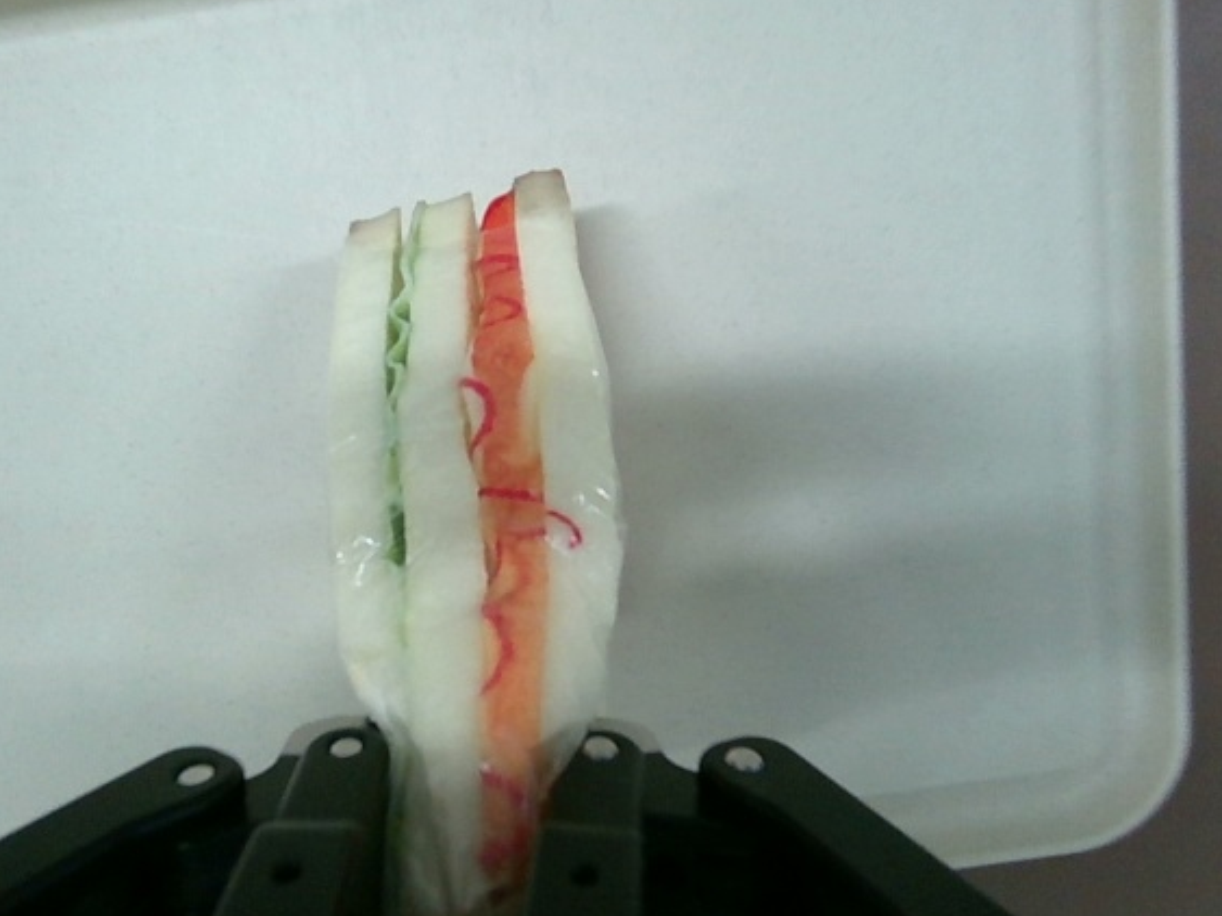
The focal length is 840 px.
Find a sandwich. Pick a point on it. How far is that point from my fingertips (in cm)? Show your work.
Where the fingertips would meet: pixel (479, 682), depth ≈ 16.3 cm
Sandwich: pixel (476, 552), depth ≈ 12.7 cm
Forward = object depth - fingertip depth = 12.7 - 16.3 = -3.6 cm
Right of the fingertips ≈ 0.2 cm
Down from the fingertips ≈ -3.1 cm
Straight-line distance = √(forward² + right² + down²) = √((-3.6)² + 0.2² + (-3.1)²) = 4.8 cm
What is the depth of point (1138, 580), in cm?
23.0
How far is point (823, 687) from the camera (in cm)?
23.4
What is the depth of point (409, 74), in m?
0.21
